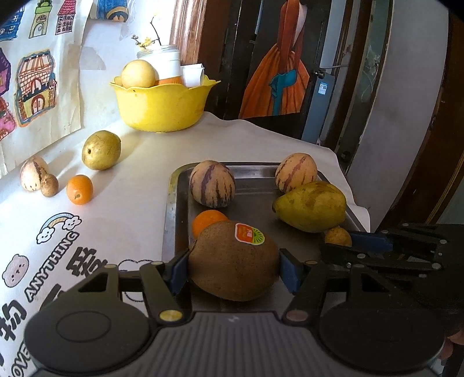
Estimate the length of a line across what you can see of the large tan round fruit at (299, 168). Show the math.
True size ≈ 5.2 cm
Endpoints: (275, 179), (315, 162)
Apparent size = √((315 - 275)² + (179 - 162)²) = 43 px
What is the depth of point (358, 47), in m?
1.462
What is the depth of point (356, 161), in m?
1.382
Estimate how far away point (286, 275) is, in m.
0.118
